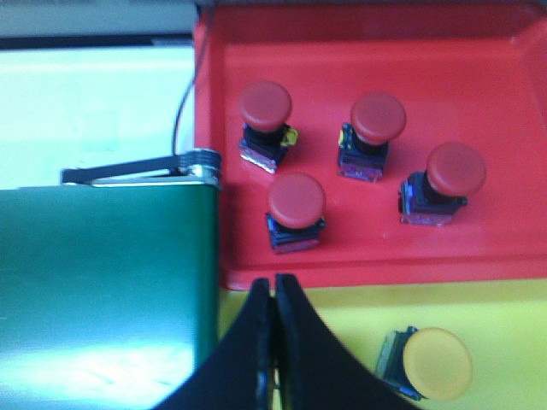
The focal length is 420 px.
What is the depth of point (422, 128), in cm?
37.5
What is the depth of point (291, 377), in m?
0.069
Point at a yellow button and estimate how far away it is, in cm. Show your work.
Pixel: (438, 365)
Edges: (403, 364), (471, 364)
Size in pixels = 471 − 403 = 68 px
Real size ≈ 3.7 cm
Depth = focal length × real size ÷ size in pixels = 420 × 3.7 ÷ 68 = 22.9 cm
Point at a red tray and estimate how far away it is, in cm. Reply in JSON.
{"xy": [464, 66], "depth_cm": 40.1}
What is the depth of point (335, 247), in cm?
33.2
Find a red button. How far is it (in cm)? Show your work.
Pixel: (297, 196)
Edges: (268, 200), (325, 200)
Size in pixels = 325 − 268 = 57 px
Real size ≈ 3.6 cm
Depth = focal length × real size ÷ size in pixels = 420 × 3.6 ÷ 57 = 26.5 cm
